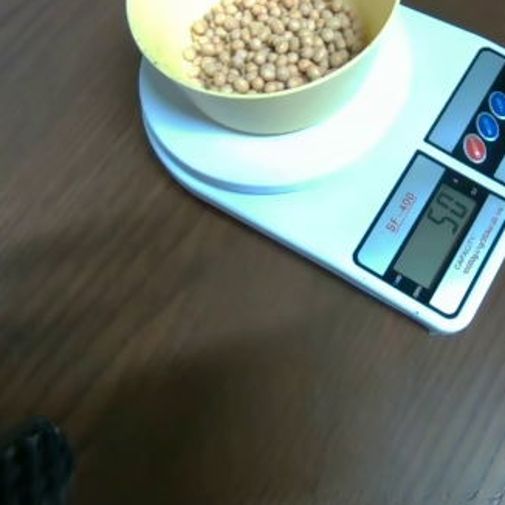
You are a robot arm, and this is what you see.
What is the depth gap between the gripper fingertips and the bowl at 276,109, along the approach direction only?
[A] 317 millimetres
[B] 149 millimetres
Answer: B
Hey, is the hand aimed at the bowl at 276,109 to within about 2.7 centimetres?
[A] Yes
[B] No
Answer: B
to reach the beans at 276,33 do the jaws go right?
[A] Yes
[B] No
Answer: B
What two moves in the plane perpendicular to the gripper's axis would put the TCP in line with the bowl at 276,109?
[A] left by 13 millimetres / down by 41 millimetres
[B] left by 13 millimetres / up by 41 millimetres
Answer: B
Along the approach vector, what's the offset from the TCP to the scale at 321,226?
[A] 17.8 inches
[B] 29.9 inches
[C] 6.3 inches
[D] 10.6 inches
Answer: C
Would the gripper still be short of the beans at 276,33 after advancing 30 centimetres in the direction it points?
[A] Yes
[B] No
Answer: B
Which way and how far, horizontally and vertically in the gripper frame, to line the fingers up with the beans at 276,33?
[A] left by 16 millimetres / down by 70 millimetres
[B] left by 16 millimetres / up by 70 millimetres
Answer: B
